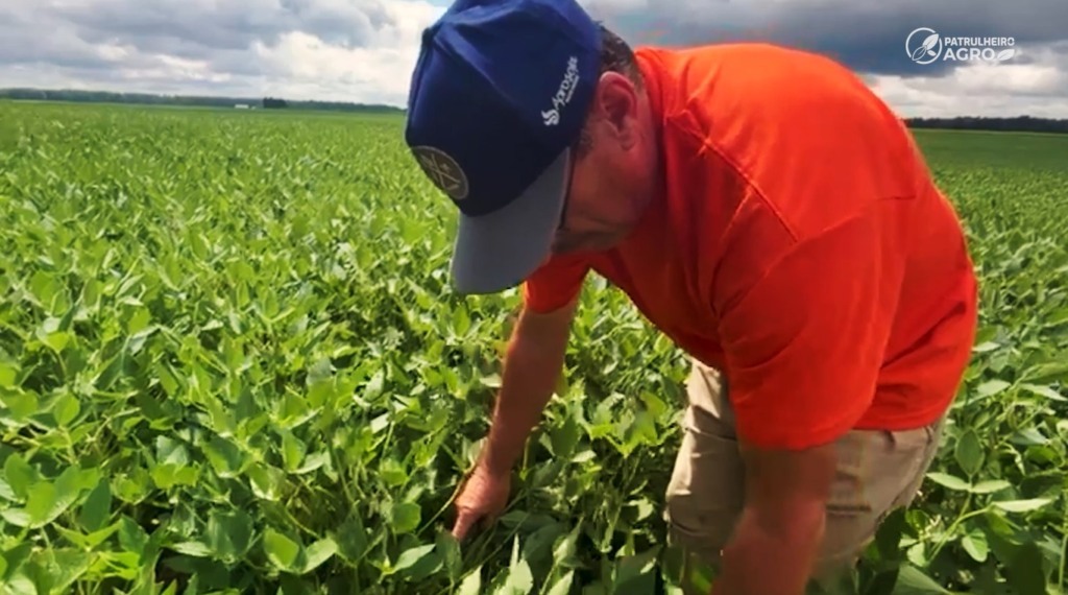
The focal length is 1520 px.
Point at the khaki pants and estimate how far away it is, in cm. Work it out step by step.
Pixel: (851, 496)
Opposite edges: (674, 474), (918, 488)
Size in pixels = √((918 - 674)² + (488 - 474)²) = 244 px
Real size ≈ 30.7 cm
Distance = focal length · real size / size in pixels = 1520 · 30.7 / 244 = 191.2 cm
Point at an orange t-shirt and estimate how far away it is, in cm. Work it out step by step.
Pixel: (792, 245)
Opposite edges: (651, 50), (920, 425)
Size in pixels = √((920 - 651)² + (425 - 50)²) = 462 px
Real size ≈ 43.1 cm
Distance = focal length · real size / size in pixels = 1520 · 43.1 / 462 = 141.8 cm
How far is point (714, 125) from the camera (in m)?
1.424
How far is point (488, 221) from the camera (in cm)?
147.6
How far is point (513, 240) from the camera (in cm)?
145.5
